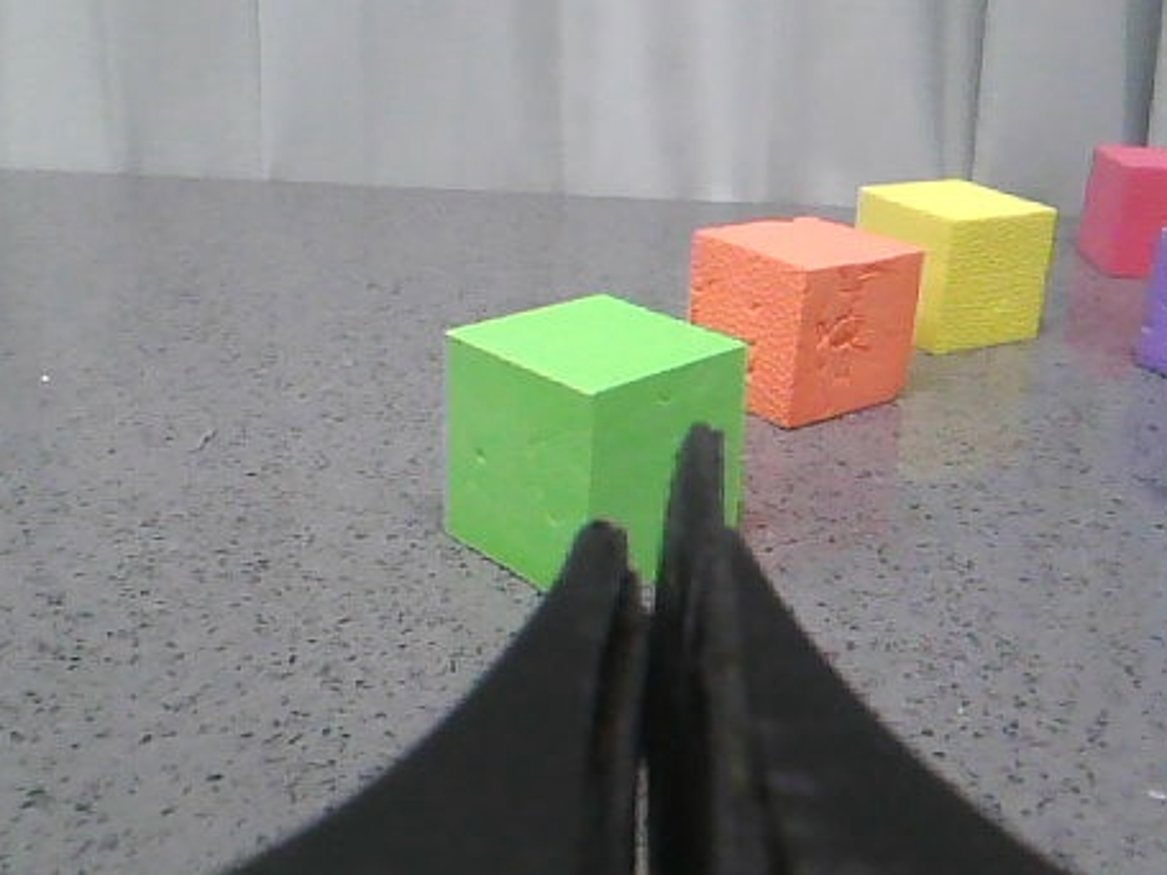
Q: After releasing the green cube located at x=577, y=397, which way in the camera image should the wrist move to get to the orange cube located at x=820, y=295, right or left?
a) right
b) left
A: a
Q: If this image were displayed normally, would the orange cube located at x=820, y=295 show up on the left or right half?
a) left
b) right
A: b
